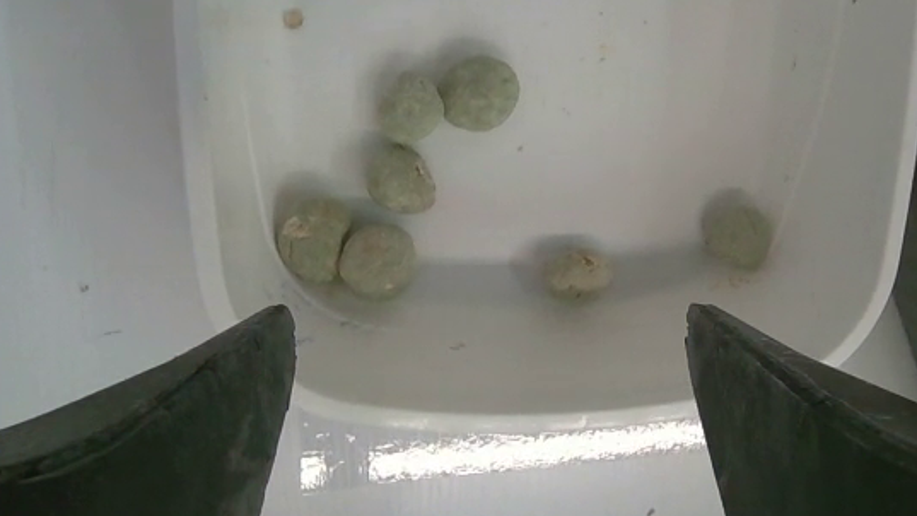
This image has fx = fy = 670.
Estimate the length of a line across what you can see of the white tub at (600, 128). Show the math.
True size ≈ 27.5 cm
Edge pixels: (183, 128), (916, 128)
Apparent size = 916 - 183 = 733 px
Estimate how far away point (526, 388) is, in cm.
28.4
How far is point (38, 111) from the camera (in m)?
0.27
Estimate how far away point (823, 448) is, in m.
0.09
